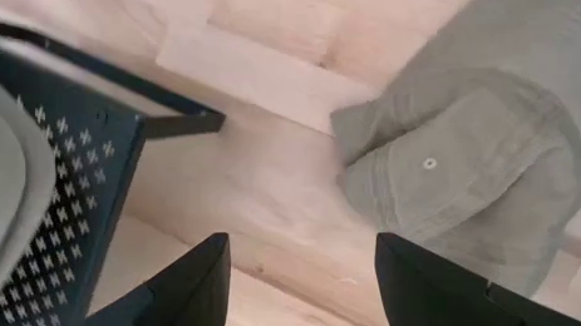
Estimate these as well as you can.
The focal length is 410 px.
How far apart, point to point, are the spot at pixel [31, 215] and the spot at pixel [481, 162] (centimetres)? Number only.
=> 26.0
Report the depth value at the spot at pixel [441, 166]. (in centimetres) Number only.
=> 26.8
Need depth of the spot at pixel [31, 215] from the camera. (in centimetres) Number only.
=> 19.8
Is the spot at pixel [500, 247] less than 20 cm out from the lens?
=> no
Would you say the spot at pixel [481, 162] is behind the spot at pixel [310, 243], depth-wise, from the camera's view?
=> no
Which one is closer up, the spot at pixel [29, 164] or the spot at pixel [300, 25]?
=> spot at pixel [29, 164]
